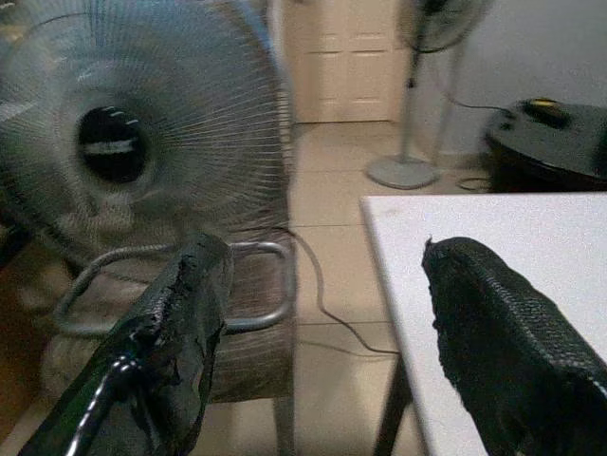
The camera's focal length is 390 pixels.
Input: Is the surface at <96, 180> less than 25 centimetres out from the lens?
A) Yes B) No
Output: B)
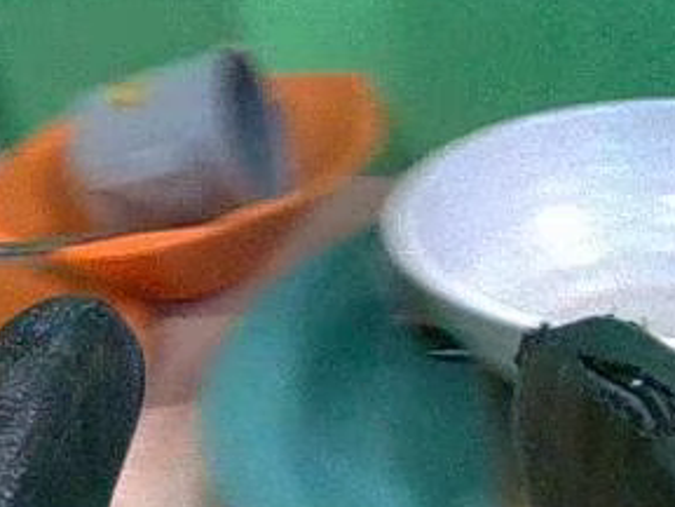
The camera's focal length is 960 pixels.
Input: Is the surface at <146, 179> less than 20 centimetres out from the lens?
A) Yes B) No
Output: B)
